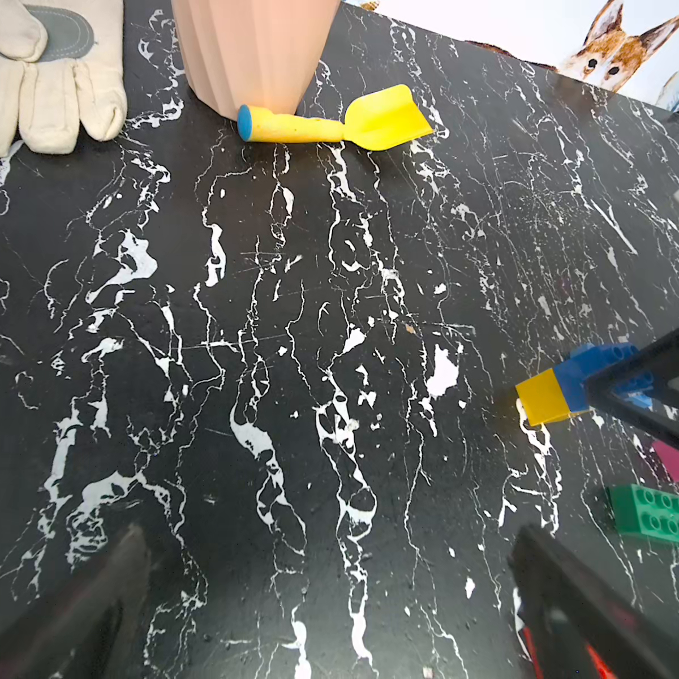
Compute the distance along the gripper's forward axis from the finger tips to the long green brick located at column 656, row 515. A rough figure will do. roughly 5 in
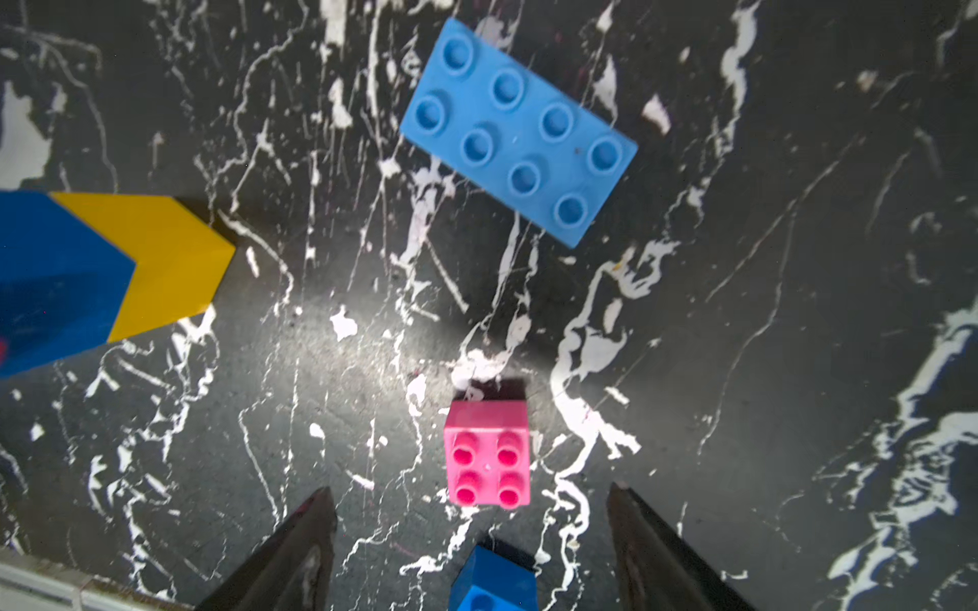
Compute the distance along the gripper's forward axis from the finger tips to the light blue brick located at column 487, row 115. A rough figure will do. roughly 2 in
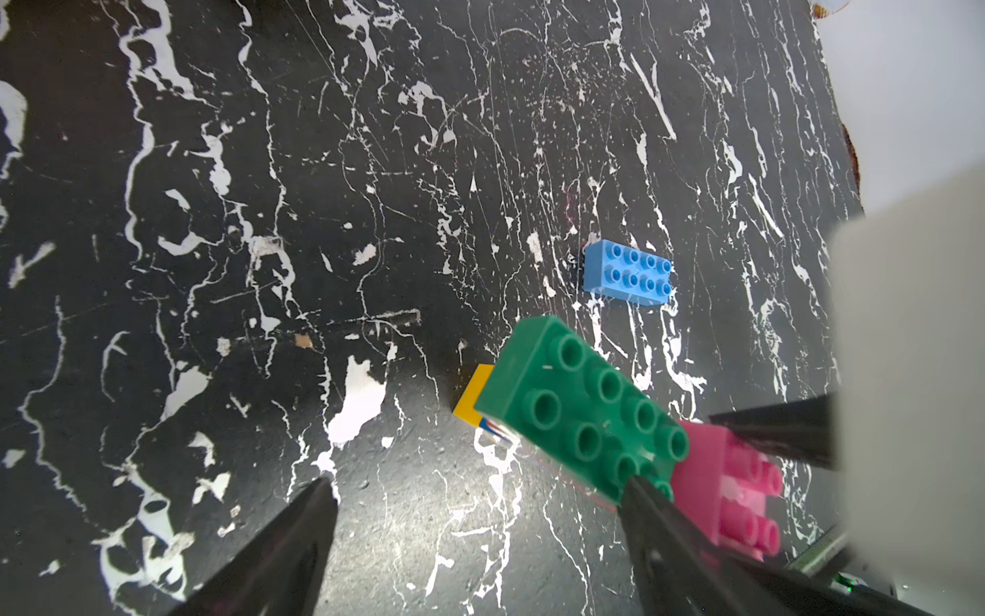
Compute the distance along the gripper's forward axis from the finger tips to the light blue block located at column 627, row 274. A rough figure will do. roughly 6 in
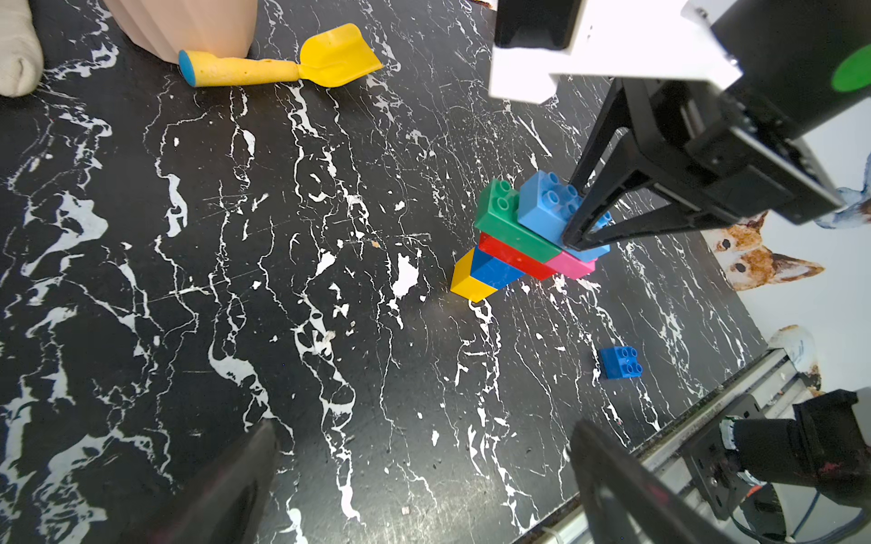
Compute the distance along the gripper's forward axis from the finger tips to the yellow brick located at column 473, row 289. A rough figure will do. roughly 7 in
